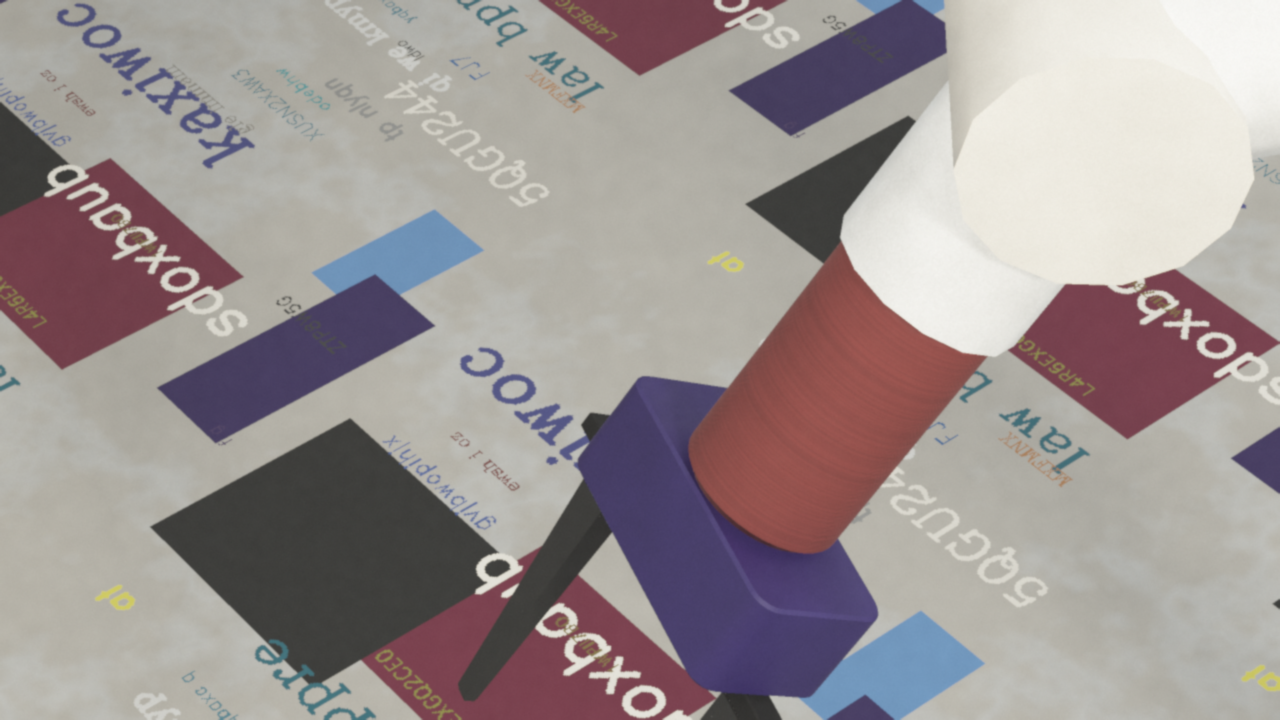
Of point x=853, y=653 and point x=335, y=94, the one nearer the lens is point x=853, y=653.
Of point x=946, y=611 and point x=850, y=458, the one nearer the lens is point x=850, y=458.
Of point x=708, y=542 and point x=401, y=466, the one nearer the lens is point x=708, y=542.
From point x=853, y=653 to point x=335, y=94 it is forty-two centimetres.
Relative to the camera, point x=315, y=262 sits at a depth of one hundred forty-eight centimetres.
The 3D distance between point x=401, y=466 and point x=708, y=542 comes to fifty-three centimetres.
